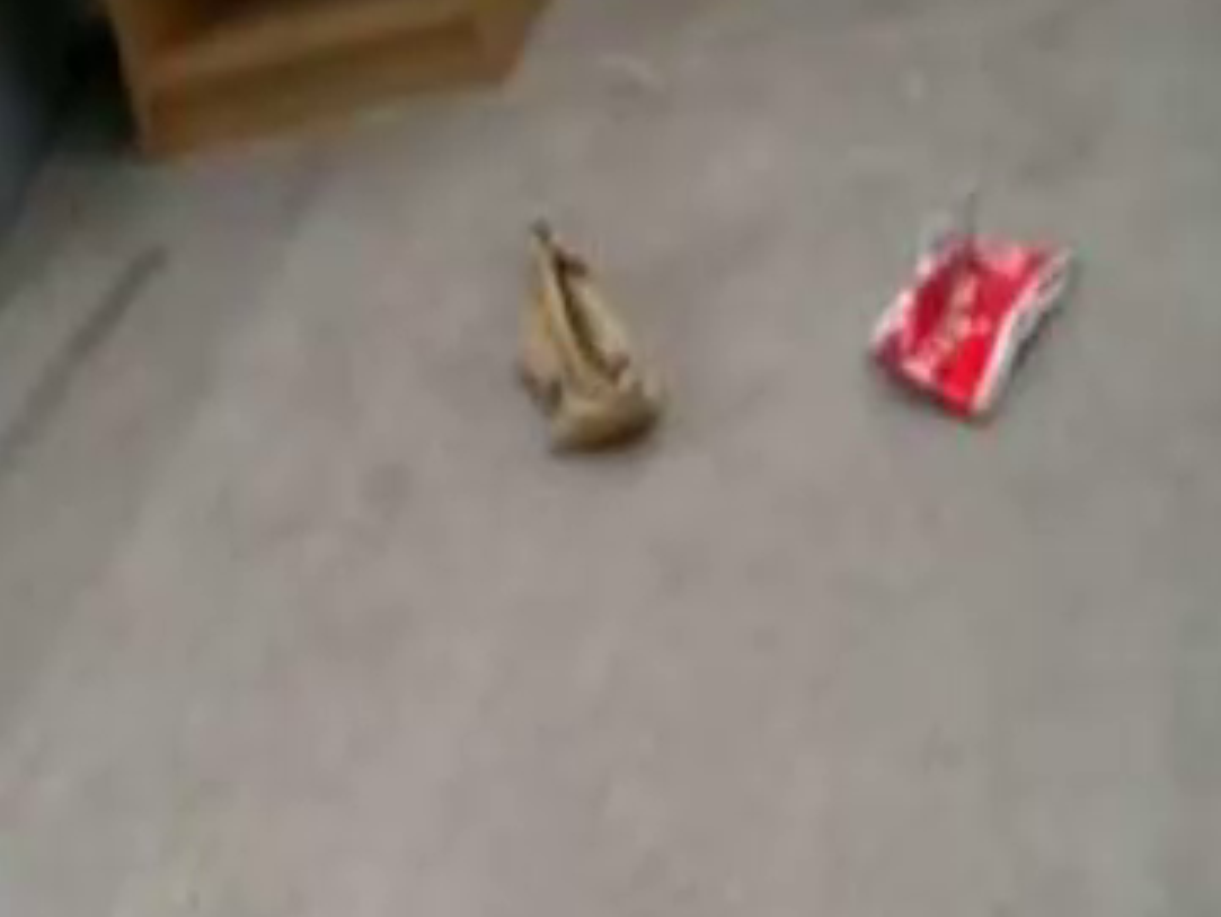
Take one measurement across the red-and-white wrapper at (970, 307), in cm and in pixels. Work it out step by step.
True size ~ 7.7 cm
Edge pixels: (915, 274), (1028, 343)
Size in the image = sqrt((1028 - 915)**2 + (343 - 274)**2) = 132 px
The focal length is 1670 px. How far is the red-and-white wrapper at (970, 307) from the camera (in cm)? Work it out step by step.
Depth = focal length * true size / size in the image = 1670 * 7.7 / 132 = 97.4 cm
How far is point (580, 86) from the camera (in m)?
1.577
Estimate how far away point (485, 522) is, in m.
1.061
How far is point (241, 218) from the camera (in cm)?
156.9
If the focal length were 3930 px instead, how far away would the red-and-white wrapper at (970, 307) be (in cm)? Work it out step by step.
Depth = focal length * true size / size in the image = 3930 * 7.7 / 132 = 229.2 cm
